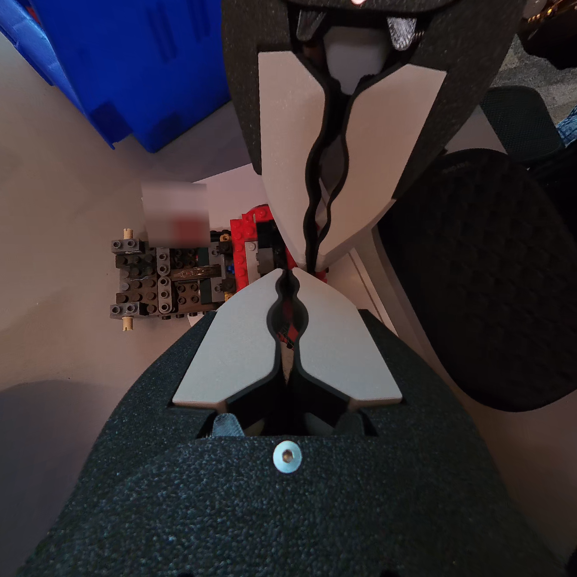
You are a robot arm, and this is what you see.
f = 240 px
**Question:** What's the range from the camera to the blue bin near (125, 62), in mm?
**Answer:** roughly 121 millimetres

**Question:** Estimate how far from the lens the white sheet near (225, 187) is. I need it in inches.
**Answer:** roughly 7.1 inches

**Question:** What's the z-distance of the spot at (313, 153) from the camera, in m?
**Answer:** roughly 0.098 metres

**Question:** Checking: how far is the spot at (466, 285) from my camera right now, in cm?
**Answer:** roughly 16.1 centimetres

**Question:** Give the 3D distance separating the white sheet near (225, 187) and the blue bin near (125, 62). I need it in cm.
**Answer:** roughly 7.8 centimetres

